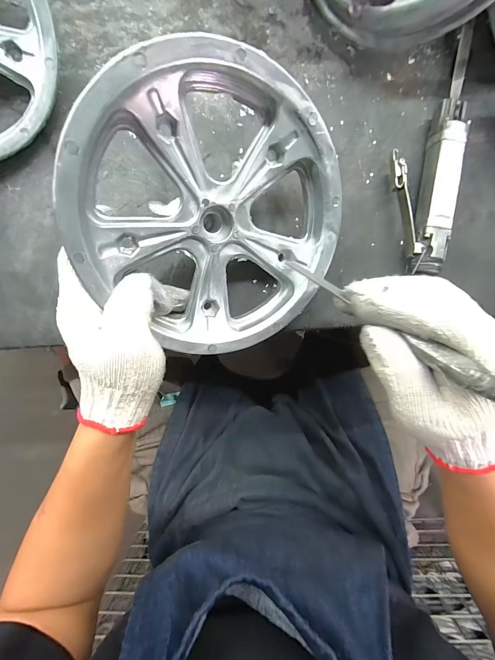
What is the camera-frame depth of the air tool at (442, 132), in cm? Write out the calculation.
Opposite edges: (470, 20), (426, 275)
Physical span parallel to the image plane ~ 24.6 cm
Span in the image = sqrt((470 - 426)**2 + (275 - 20)**2) = 259 px
Focal length ~ 290 px
Depth = focal length * physical span / span in the image = 290 * 24.6 / 259 = 27.5 cm
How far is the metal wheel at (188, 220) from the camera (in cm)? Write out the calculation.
Opposite edges: (196, 32), (196, 354)
Physical span parallel to the image plane ~ 26.1 cm
Span in the image = 354 - 32 = 322 px
Depth = focal length * physical span / span in the image = 290 * 26.1 / 322 = 23.5 cm
